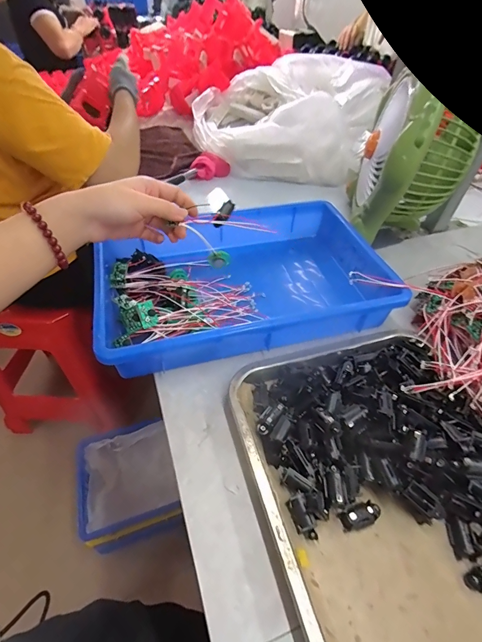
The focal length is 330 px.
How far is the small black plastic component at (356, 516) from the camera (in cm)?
28.2
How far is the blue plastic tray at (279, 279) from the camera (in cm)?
46.3
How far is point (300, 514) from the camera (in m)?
0.272
